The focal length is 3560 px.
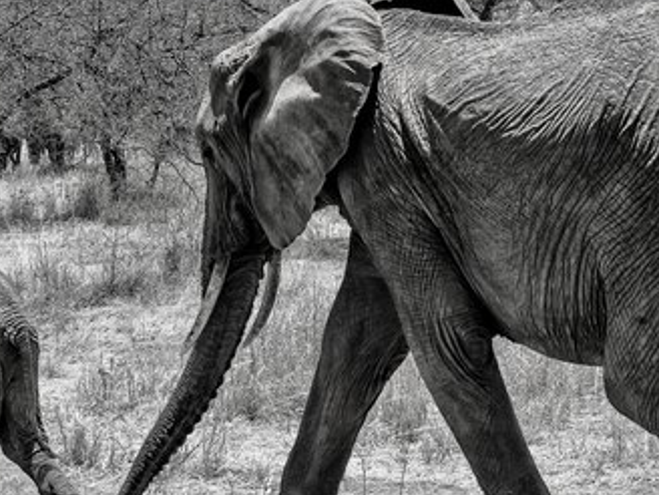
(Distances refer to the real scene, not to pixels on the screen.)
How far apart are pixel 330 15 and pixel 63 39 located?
18358 millimetres

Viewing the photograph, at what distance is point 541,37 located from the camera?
11378 millimetres

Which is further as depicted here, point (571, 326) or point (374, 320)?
point (374, 320)

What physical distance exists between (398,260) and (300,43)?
991mm

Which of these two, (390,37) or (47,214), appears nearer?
(390,37)

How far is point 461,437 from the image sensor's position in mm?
11650

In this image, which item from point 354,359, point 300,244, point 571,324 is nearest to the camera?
point 571,324

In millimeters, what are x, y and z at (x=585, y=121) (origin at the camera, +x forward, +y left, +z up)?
(10673, -767, 376)

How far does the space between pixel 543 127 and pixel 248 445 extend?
310 inches

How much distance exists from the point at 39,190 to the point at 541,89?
102 ft

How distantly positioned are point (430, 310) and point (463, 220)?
1.22 ft

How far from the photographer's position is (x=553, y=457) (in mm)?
17305

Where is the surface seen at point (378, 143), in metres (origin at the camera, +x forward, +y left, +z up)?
(11.73, -0.16, 0.34)

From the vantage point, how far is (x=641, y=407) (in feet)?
34.3

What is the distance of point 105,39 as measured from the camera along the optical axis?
31510 mm

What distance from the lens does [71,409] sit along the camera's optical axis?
20.1 metres

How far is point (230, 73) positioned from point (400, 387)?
6.69 metres

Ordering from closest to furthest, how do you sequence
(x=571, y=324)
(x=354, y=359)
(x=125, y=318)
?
(x=571, y=324), (x=354, y=359), (x=125, y=318)

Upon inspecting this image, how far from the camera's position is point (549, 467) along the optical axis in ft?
55.9

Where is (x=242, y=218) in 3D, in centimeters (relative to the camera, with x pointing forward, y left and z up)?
(1305, 32, 11)

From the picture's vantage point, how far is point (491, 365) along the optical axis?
38.3 feet

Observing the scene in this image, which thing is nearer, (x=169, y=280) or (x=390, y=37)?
(x=390, y=37)

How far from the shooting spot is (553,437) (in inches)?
705
